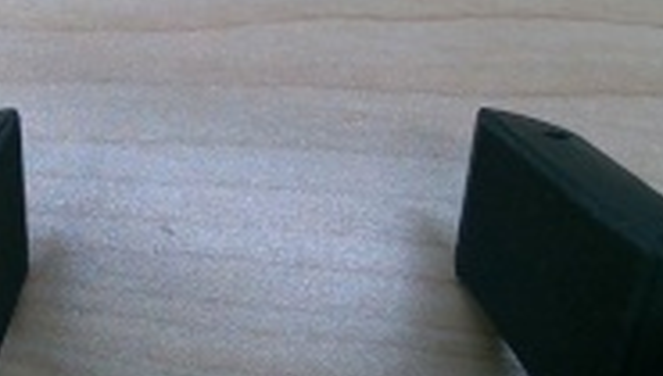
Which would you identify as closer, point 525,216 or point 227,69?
point 525,216

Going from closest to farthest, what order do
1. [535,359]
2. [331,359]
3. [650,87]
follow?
[535,359]
[331,359]
[650,87]

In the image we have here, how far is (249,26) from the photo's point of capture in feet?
0.42

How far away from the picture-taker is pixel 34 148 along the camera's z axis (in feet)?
0.37

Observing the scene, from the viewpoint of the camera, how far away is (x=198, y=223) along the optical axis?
11.2 centimetres

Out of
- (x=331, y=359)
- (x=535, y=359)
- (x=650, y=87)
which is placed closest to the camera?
(x=535, y=359)

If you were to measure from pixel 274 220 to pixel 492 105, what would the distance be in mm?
40

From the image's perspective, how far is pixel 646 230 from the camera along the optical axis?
74 millimetres

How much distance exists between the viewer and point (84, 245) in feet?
0.35

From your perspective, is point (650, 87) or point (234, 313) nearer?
point (234, 313)

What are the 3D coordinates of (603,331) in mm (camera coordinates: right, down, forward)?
(24, 13, 76)

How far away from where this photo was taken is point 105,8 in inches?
4.94

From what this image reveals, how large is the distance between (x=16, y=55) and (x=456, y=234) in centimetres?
7.4

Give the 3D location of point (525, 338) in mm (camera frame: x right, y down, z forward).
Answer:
(20, 16, 88)

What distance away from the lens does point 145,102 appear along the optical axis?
119mm

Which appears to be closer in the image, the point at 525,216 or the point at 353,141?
the point at 525,216

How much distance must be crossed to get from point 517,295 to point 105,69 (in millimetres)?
71

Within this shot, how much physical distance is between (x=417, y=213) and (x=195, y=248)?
0.108 ft

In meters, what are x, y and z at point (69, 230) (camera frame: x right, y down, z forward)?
(-0.038, 0.006, 0.109)

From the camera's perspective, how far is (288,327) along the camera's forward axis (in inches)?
4.26

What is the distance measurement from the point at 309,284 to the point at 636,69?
6.6 centimetres

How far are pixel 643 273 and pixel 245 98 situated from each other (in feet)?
0.22

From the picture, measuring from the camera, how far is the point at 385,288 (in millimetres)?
113
